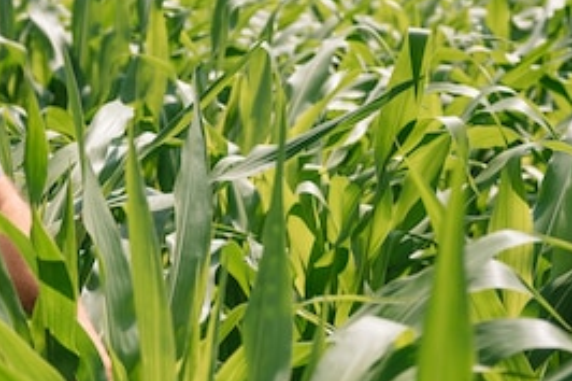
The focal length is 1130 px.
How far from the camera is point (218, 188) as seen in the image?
217 cm

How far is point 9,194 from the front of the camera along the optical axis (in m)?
2.10

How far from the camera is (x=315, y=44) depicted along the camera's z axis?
11.7 ft

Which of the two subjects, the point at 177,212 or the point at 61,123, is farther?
the point at 61,123

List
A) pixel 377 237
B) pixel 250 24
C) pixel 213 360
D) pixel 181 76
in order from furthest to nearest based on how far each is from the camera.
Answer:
pixel 250 24, pixel 181 76, pixel 377 237, pixel 213 360

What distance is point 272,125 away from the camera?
104 inches

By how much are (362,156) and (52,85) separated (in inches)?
48.5

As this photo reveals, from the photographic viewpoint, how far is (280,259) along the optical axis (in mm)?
1244

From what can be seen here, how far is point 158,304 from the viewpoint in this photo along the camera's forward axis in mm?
1348

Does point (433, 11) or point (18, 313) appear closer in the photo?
point (18, 313)

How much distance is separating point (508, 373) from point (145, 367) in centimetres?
51

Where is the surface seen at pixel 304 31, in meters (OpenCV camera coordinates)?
(0.07, -0.57, 4.08)

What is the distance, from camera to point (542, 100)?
382 cm

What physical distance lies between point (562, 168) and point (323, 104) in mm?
719

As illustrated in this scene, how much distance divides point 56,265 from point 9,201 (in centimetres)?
55

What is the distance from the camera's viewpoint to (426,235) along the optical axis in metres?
2.08

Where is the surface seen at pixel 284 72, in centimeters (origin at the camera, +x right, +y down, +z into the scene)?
(0, -35, 335)

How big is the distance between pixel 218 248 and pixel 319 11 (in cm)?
296

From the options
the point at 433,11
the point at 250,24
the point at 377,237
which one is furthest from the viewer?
the point at 433,11

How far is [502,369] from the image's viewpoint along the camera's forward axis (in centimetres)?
153

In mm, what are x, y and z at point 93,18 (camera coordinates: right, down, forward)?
(-651, -583, 3783)

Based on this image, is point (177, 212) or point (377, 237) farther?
point (377, 237)

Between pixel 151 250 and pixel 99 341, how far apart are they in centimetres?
43
